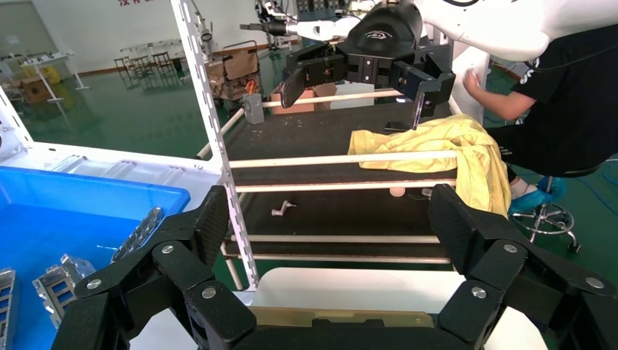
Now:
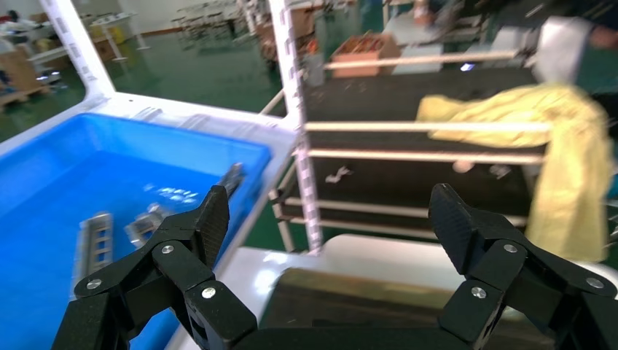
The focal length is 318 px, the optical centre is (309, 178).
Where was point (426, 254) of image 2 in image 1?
[355, 279]
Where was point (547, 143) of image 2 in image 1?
[457, 167]
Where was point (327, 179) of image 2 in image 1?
[273, 212]
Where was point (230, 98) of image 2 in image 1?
[177, 136]
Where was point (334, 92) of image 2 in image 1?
[272, 129]
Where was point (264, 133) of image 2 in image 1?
[191, 175]
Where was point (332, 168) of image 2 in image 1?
[277, 202]
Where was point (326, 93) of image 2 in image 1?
[265, 130]
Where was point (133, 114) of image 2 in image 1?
[54, 163]
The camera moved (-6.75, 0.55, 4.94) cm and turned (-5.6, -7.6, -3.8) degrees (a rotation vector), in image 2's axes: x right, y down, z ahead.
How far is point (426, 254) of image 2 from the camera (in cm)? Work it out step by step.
Same point in image 1: (355, 279)
Lens distortion: small
Corrected for the turn = (355, 279) rotated by (5.6, 7.6, 3.8) degrees = (391, 252)
Parallax in x = 391 − 426 = -35 px
Pixels from centre = 391 − 309 = 82 px
Depth = (focal length × move right − pixels from centre × move ahead) / parallax = (318 × (-6.75) − 82 × 4.94) / (-35) = (-2146.5 − 405.08) / (-35) = -2551.58 / (-35) = 72.9 cm
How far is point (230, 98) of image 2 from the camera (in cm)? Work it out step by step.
Same point in image 1: (177, 136)
Lens distortion: small
Corrected for the turn = (177, 136) rotated by (5.6, 7.6, 3.8) degrees = (226, 99)
Parallax in x = 226 − 230 = -4 px, too small to triangulate
Depth ≈ 386.7 cm
